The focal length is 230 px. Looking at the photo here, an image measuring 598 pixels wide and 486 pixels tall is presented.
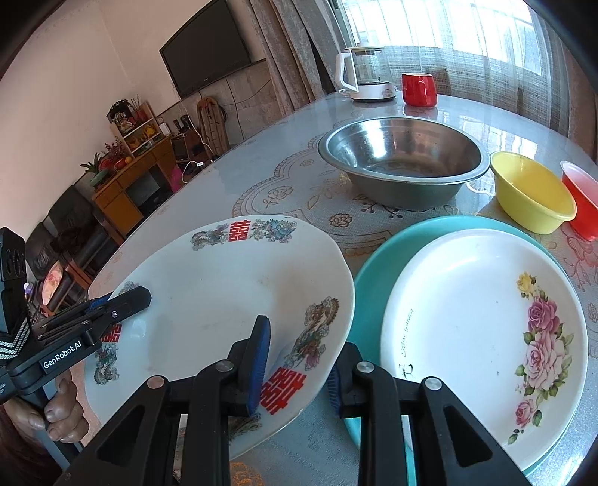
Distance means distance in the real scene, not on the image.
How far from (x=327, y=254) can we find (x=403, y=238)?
0.066 meters

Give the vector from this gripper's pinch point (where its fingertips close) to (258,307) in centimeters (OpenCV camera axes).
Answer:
(-2.6, -0.4, 2.8)

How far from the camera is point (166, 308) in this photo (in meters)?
0.174

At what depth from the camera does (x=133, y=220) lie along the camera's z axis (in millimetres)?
2163

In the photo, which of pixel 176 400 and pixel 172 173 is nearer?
pixel 176 400

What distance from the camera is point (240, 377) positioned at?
0.243 ft

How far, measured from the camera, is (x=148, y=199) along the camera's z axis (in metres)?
2.558

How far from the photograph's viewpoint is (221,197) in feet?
1.027

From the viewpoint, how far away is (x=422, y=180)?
5.28 inches

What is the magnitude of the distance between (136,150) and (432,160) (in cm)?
301.2

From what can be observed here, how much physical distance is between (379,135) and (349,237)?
0.492ft

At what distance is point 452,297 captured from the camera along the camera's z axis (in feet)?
0.375

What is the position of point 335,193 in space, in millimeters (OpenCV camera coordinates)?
(45, -74, 239)

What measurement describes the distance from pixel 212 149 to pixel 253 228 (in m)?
1.969

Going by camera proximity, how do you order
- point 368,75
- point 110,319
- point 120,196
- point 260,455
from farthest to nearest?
point 120,196 > point 368,75 > point 110,319 > point 260,455

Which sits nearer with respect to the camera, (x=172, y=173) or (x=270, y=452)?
(x=270, y=452)

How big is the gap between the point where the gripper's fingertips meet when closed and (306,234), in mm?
60

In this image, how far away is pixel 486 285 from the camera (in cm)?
10.9

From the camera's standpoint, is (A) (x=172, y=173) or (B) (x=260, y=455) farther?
(A) (x=172, y=173)

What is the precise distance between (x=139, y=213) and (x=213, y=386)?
2.850 meters

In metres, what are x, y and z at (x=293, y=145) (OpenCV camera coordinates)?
(-0.002, -0.208, 0.375)

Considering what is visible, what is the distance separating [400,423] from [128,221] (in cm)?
286.9

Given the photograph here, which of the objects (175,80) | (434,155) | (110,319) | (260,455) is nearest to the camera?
(260,455)

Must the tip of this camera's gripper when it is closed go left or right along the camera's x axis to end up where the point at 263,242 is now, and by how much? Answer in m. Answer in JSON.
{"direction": "left", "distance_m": 0.025}

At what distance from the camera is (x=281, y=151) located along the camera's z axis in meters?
0.366

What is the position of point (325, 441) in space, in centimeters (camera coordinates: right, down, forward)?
(1.7, 10.0, 9.7)

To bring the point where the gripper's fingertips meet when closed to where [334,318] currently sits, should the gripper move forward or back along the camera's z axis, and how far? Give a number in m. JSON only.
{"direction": "back", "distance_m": 0.026}
